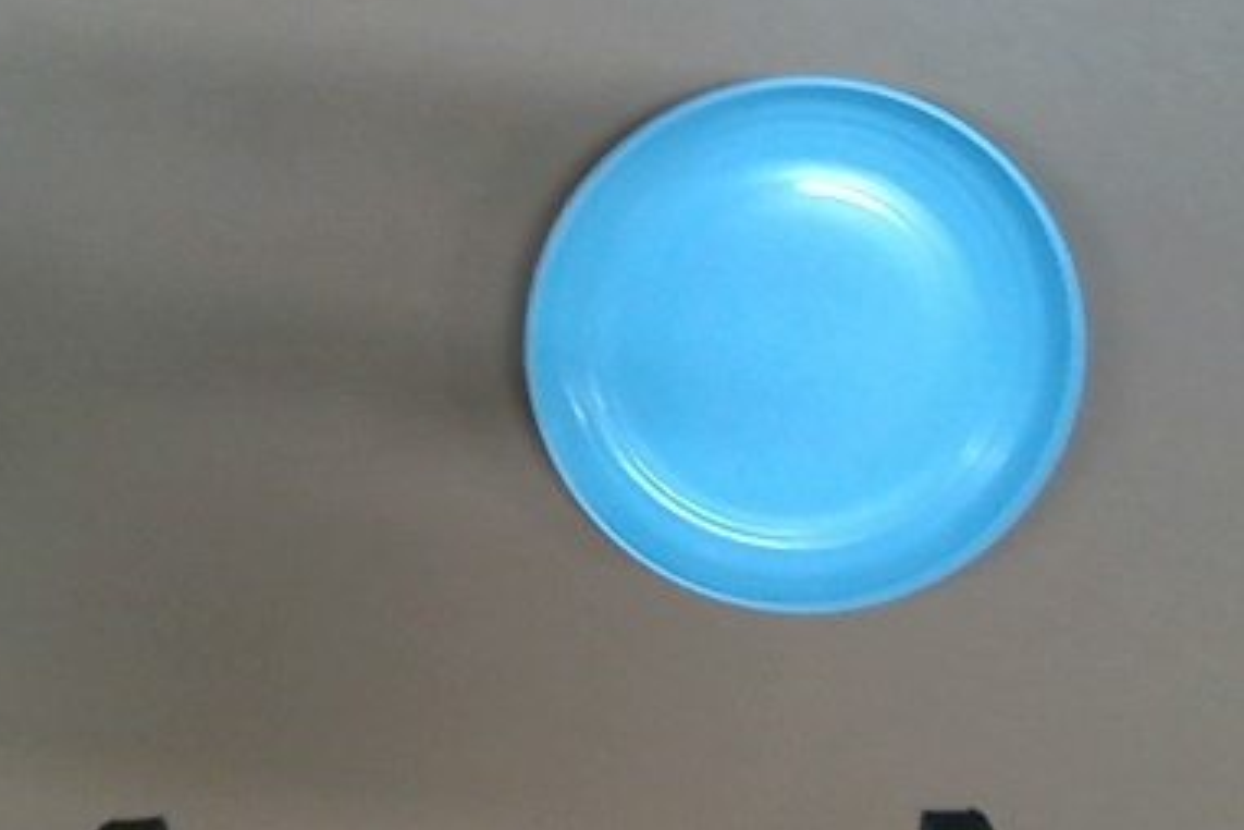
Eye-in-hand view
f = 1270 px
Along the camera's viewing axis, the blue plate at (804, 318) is 46.6 centimeters out.
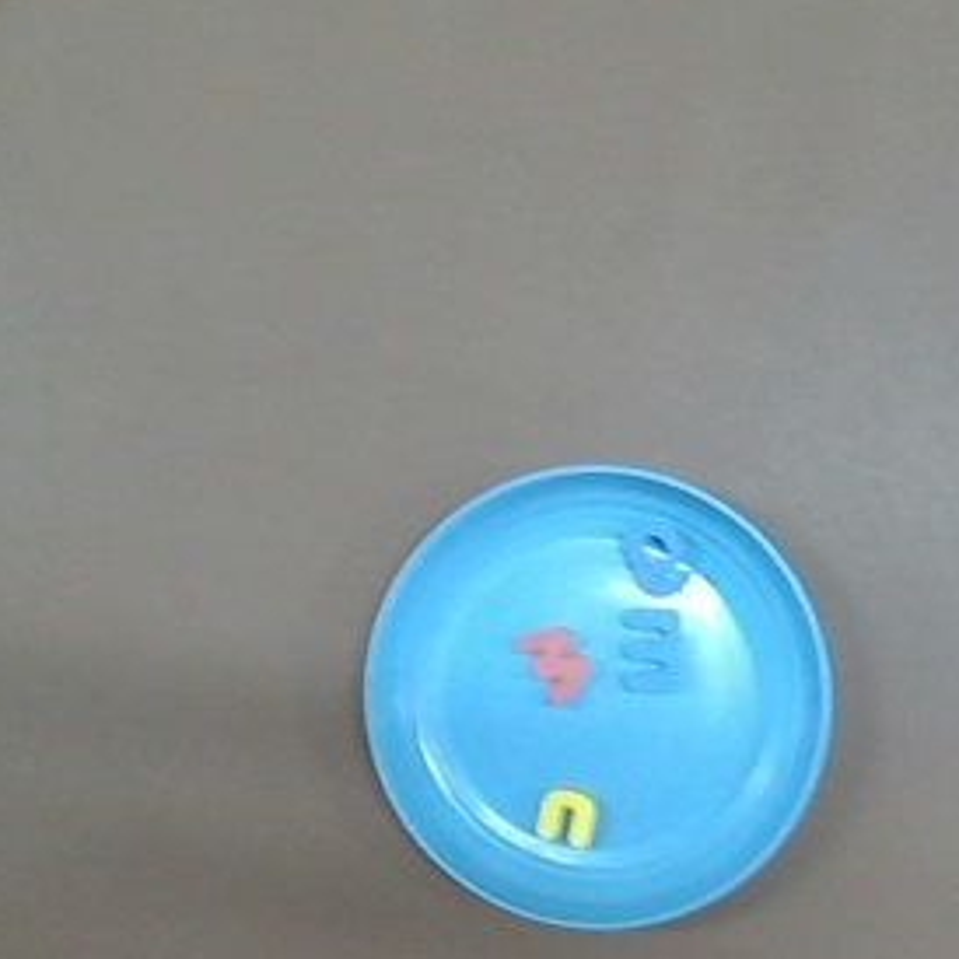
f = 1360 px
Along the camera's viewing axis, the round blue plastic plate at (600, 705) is 59.2 centimeters out.
